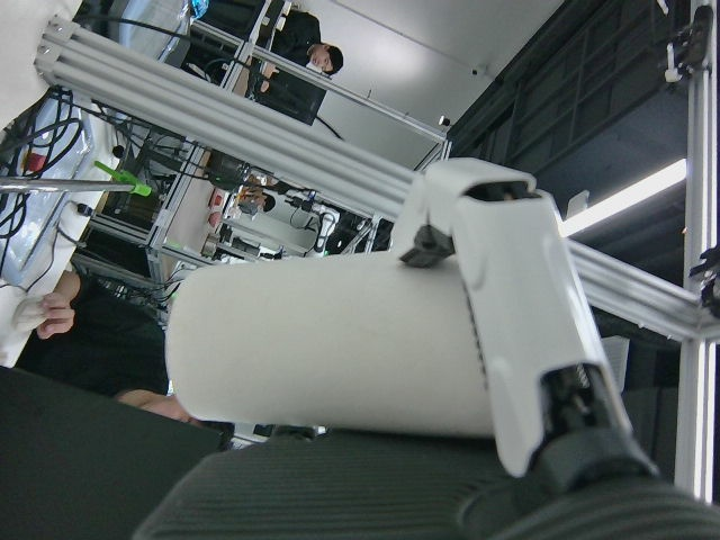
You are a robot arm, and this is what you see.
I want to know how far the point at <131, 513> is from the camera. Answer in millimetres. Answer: 604 mm
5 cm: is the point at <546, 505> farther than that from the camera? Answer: Yes
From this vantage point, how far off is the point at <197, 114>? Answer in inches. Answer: 22.7 in
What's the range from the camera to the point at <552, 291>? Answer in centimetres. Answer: 9.1 cm
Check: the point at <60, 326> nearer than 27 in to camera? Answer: No
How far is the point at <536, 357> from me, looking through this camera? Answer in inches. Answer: 3.4 in
